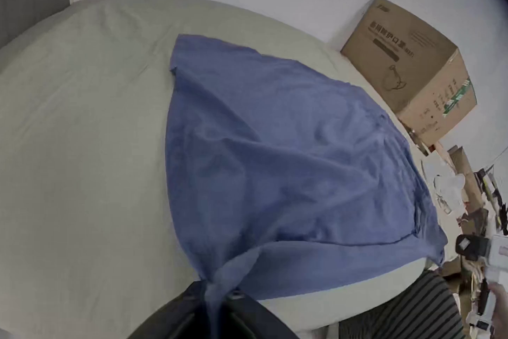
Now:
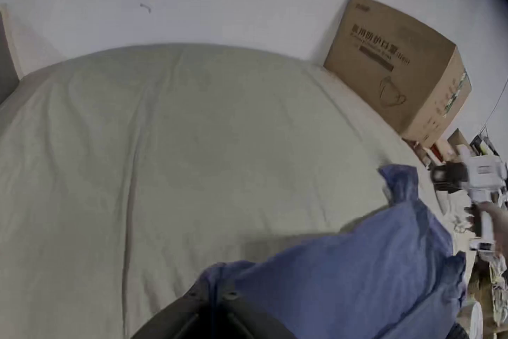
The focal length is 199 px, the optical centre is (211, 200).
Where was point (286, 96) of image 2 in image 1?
[292, 46]
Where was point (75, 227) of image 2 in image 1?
[119, 51]
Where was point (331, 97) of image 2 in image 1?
[335, 63]
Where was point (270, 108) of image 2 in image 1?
[276, 45]
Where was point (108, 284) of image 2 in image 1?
[132, 71]
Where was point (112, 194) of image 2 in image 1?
[150, 44]
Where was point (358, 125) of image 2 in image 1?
[352, 84]
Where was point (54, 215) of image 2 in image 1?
[104, 47]
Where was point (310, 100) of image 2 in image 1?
[313, 55]
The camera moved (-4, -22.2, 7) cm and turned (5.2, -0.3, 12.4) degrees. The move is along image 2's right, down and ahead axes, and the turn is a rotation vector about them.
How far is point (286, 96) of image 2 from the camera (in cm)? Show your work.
In image 1: (292, 46)
Lens distortion: too large to triangulate
Depth by eye ≈ 45.3 cm
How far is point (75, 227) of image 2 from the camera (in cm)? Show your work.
In image 1: (119, 51)
Lens distortion: too large to triangulate
Depth by eye ≈ 20.5 cm
